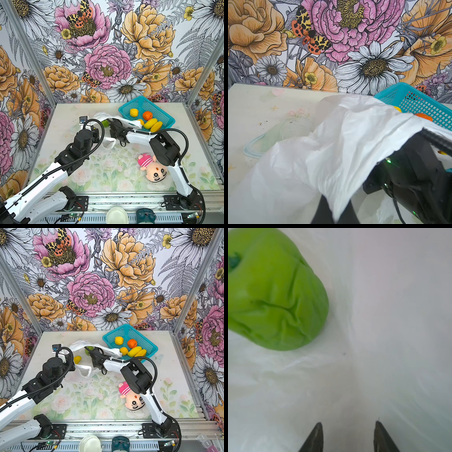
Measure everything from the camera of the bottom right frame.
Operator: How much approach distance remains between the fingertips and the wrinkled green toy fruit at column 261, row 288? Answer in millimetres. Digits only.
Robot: 22
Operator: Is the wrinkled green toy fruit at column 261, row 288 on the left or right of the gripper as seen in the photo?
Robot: left
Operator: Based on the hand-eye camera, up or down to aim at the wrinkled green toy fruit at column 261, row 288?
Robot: up
